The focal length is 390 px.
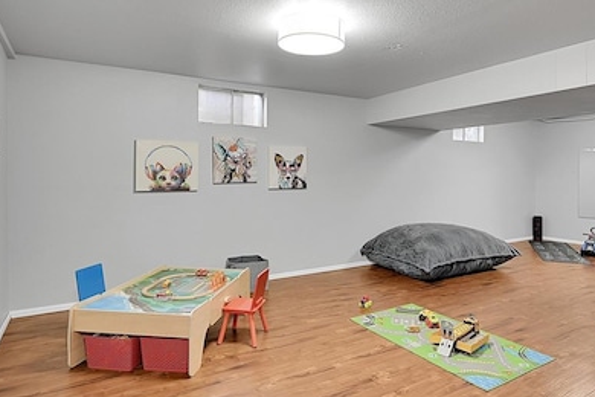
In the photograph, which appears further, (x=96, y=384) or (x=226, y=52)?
(x=226, y=52)

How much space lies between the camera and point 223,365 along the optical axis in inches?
117

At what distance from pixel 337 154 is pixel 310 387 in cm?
374

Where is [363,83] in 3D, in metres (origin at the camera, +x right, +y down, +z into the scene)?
(0.87, -1.50, 4.93)

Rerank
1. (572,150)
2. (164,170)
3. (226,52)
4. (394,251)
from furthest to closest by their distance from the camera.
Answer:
(572,150), (394,251), (164,170), (226,52)

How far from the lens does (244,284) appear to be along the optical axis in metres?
3.92

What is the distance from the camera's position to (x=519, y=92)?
3737 millimetres

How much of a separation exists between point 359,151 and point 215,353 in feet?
12.5

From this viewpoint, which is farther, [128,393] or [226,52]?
[226,52]

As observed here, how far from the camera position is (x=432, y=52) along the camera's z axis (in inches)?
144

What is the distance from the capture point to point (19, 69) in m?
3.91

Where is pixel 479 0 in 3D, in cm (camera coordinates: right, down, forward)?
(125, -136, 254)

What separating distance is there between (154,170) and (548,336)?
4330 millimetres

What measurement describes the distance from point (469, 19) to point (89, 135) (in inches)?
153

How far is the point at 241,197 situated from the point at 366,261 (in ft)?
7.74

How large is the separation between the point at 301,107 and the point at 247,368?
363 cm

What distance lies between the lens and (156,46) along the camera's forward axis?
3618mm

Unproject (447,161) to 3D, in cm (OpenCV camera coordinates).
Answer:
(278, -70, 702)

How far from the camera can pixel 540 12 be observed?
2.68 metres

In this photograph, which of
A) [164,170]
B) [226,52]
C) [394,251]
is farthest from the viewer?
[394,251]

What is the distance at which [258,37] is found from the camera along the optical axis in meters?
3.32

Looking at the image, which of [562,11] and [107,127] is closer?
[562,11]

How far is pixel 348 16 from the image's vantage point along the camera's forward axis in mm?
2810
